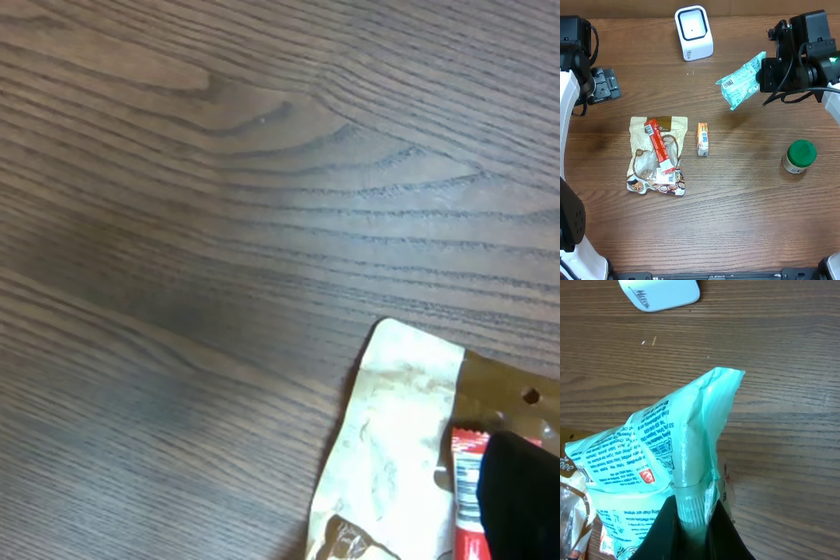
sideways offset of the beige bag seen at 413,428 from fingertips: right: 4.0 in
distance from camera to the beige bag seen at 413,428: 9.6 in
